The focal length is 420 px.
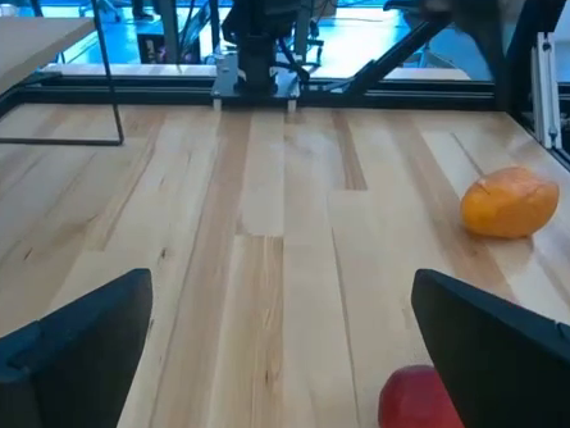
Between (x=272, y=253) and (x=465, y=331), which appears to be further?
(x=272, y=253)

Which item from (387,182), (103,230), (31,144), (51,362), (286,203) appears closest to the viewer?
(51,362)

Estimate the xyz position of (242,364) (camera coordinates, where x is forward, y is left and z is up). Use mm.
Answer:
(271, 28, -99)

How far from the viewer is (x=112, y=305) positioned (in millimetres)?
78

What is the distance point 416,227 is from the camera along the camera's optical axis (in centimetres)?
39.7

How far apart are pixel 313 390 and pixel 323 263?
0.380 feet

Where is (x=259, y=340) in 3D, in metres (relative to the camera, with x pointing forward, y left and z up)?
(0.287, 0.018, -0.087)

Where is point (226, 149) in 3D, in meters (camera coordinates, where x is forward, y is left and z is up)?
(0.505, 0.073, 0.079)

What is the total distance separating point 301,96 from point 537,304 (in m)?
0.407

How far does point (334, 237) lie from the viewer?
1.245 ft

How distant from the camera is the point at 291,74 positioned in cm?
63.4

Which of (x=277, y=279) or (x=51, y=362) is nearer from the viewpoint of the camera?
(x=51, y=362)

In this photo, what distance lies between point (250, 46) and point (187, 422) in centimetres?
48.3

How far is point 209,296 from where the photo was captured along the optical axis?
31.5cm

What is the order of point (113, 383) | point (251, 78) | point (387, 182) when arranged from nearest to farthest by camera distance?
point (113, 383) → point (387, 182) → point (251, 78)

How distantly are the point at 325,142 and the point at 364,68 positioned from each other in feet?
0.511

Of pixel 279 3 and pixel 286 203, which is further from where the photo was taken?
pixel 279 3

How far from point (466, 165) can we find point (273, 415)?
37.2 centimetres

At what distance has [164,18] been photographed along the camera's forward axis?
1755mm

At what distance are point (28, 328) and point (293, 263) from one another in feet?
0.948

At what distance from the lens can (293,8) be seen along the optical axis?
541 mm

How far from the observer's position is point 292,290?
1.070 ft

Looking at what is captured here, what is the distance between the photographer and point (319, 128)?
1.842 feet
